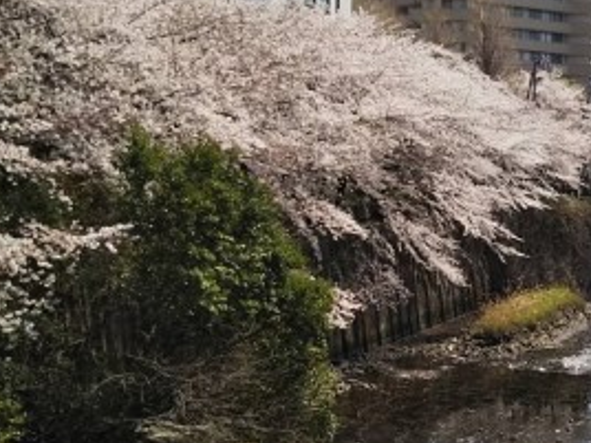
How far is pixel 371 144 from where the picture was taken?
26768mm

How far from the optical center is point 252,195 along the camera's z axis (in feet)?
50.1

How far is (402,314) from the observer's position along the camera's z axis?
1237 inches

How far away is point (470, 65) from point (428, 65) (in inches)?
470

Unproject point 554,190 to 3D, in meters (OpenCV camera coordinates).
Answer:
(10.83, -1.29, 43.90)

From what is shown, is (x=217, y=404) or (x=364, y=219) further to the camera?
(x=364, y=219)

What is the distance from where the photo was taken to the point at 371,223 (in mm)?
29247

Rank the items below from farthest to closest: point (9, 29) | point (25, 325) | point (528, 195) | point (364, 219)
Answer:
1. point (528, 195)
2. point (364, 219)
3. point (9, 29)
4. point (25, 325)

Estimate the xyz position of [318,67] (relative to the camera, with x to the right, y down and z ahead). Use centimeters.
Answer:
(54, -356, 2469)

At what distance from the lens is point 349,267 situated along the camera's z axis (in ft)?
92.2

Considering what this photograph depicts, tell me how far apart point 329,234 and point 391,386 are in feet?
13.7

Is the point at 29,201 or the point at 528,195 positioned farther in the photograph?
the point at 528,195

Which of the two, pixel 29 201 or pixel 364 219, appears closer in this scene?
pixel 29 201

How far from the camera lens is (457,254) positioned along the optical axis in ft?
114

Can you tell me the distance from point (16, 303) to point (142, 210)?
199cm

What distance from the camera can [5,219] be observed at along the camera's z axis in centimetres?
1417

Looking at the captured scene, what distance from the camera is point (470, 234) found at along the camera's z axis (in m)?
34.5

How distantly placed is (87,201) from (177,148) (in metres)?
1.63

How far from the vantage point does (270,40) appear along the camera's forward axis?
78.1 feet

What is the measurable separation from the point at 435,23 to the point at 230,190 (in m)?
54.7

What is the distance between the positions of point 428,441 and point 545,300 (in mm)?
16148

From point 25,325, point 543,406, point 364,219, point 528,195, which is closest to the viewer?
point 25,325

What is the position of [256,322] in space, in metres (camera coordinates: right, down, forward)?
(-0.51, 1.38, 14.74)
